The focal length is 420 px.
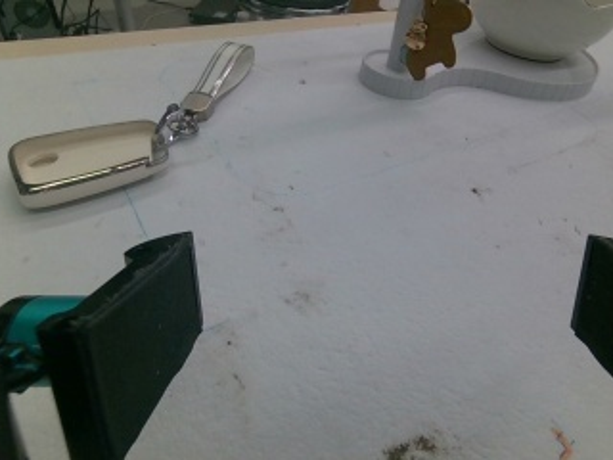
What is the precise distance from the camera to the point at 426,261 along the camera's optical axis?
191 millimetres

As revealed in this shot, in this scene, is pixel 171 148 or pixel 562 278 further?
pixel 171 148

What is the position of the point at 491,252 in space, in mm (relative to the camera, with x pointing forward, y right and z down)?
(199, 92, 11)

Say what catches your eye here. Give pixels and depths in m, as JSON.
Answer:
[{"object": "fob", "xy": [83, 163], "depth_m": 0.207}]

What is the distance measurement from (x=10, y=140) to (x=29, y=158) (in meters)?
0.040

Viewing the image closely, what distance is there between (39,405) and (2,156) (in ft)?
0.504

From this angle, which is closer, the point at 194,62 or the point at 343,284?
the point at 343,284

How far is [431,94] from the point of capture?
31.6 centimetres

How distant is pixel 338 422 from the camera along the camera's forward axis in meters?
0.137

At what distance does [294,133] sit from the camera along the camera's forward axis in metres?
0.261

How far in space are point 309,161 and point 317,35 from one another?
19.9 cm

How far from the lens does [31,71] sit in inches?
11.35

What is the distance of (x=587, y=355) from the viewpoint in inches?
6.31

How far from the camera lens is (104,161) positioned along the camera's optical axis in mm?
210

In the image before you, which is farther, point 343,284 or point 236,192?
point 236,192

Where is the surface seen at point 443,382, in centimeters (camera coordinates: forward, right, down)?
(14.9, 5.1, 5.6)

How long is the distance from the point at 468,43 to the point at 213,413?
0.374 metres

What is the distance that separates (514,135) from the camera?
284 millimetres
